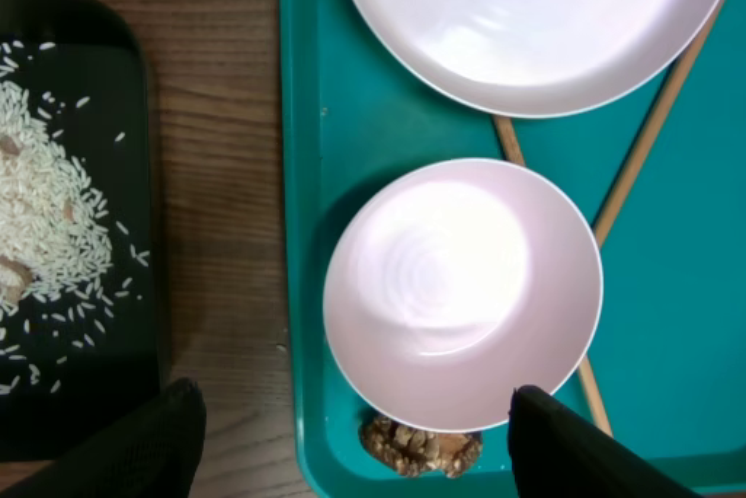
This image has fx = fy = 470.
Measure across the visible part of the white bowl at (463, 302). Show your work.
True size ~ 12.5 cm
Edge pixels: (341, 367), (583, 220)
Apparent size = sqrt((583 - 341)**2 + (367 - 220)**2) = 283 px
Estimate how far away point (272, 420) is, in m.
0.251
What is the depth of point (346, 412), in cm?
25.2
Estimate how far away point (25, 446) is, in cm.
23.3
